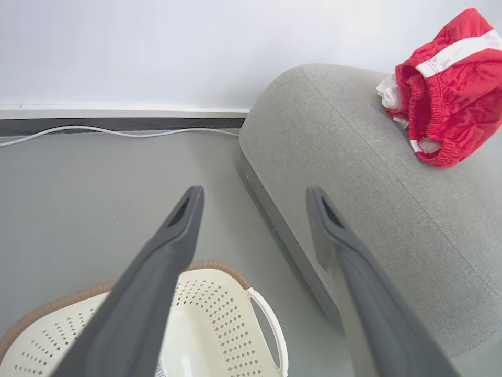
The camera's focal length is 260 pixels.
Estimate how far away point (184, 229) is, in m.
0.09
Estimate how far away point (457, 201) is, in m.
0.32
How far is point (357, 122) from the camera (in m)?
0.37
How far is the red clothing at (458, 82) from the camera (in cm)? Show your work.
Actual size ≈ 15.1 cm
Edge pixels: (424, 44), (498, 128)
Size in the image = √((498 − 424)² + (128 − 44)²) = 112 px
Depth = focal length × actual size / size in the image = 260 × 15.1 / 112 = 35.1 cm
